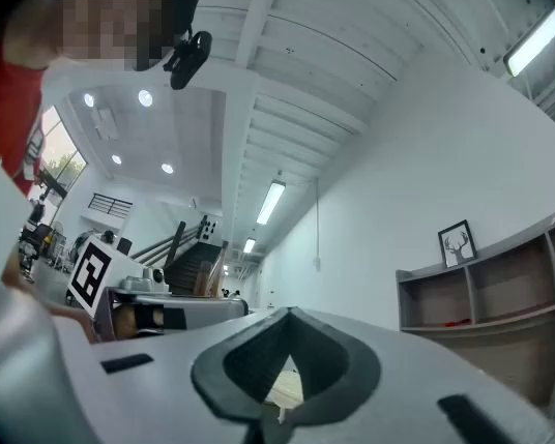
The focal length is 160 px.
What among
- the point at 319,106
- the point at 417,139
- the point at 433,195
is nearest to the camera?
the point at 433,195

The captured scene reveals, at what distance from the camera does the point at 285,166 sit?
6.993 feet

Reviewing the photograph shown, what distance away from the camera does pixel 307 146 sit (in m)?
1.820

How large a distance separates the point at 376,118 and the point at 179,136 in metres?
2.695

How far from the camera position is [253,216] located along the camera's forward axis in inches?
134.25

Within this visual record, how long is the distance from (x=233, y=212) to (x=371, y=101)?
8.851ft

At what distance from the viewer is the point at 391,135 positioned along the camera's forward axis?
94.6 centimetres

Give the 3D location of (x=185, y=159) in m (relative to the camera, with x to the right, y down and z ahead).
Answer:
(-1.669, -1.136, 2.562)

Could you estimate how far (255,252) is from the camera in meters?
4.414

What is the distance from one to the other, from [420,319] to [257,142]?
2.222 meters

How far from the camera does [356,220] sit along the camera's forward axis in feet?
3.875

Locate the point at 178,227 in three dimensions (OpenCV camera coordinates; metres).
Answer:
(-2.691, 0.115, 3.900)

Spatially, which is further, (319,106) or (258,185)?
(258,185)

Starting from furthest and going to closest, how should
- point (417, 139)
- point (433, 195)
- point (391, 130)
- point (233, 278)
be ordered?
point (233, 278) → point (391, 130) → point (417, 139) → point (433, 195)

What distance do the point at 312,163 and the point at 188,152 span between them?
6.802 ft

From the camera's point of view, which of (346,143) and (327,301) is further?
(346,143)

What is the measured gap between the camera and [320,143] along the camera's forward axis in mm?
1746

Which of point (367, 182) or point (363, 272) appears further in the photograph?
point (367, 182)

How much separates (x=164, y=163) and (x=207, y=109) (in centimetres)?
154.2

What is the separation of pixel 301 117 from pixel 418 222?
4.954 feet

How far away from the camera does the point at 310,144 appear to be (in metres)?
1.789

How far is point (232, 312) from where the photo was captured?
133mm

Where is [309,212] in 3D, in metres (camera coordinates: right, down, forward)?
(0.456, -0.138, 2.224)
